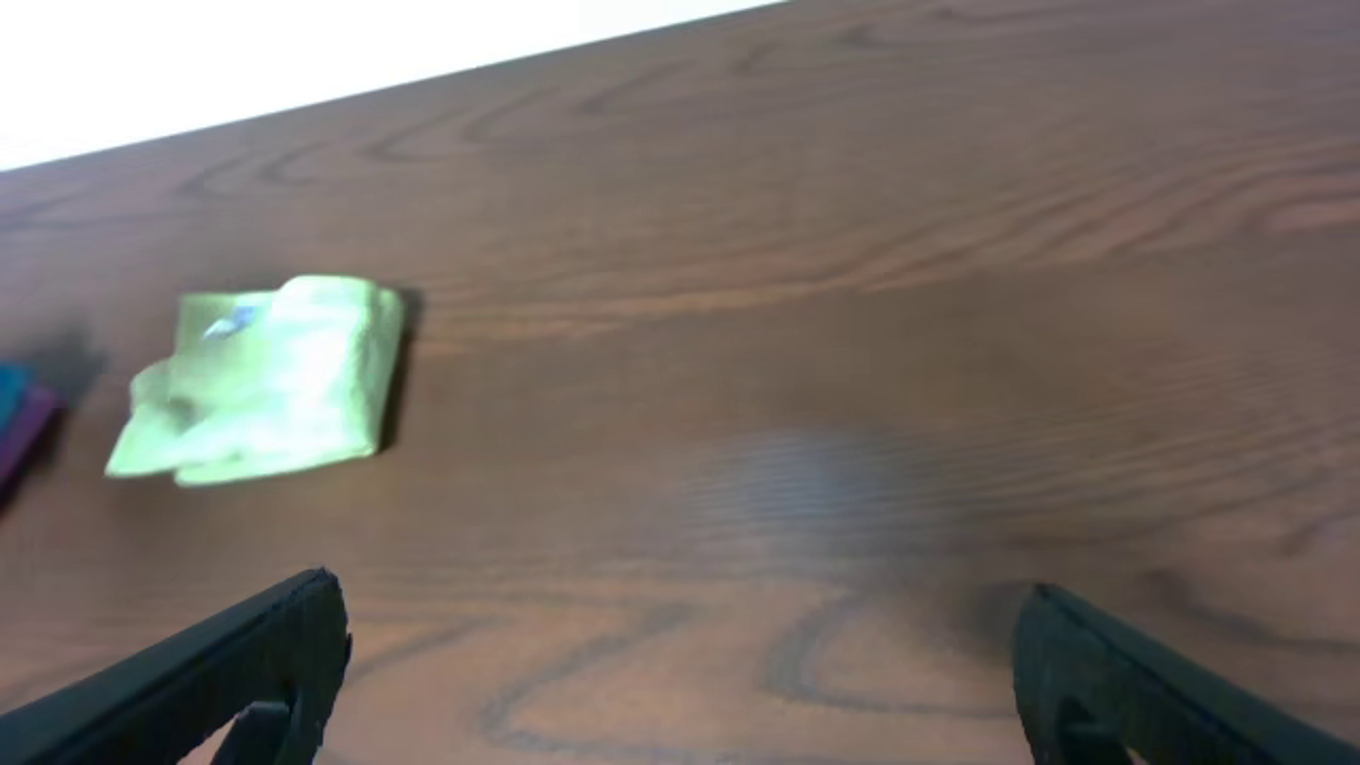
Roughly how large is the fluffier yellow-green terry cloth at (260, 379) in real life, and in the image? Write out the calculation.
Physical span ~ 17.2 cm
Edge pixels: (132, 401), (394, 358)
Span in the image = sqrt((394 - 132)**2 + (401 - 358)**2) = 266 px
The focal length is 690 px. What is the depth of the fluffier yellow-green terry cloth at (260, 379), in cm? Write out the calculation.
Depth = focal length * physical span / span in the image = 690 * 17.2 / 266 = 44.6 cm
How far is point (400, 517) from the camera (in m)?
0.40
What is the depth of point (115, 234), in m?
0.63
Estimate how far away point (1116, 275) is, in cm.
38.6
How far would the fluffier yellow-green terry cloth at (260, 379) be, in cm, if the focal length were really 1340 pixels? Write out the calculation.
Depth = focal length * physical span / span in the image = 1340 * 17.2 / 266 = 86.6 cm
